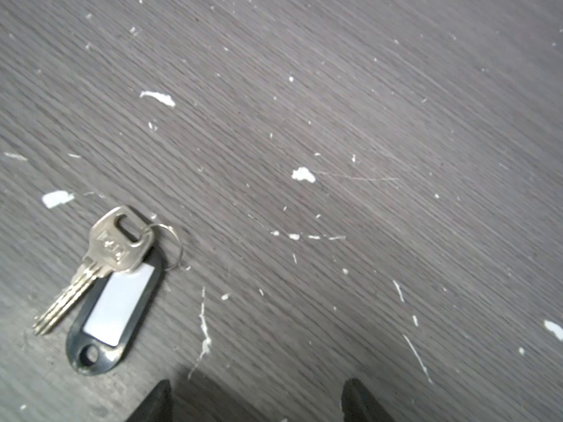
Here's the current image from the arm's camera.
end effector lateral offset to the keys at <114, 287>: left by 0.057 m
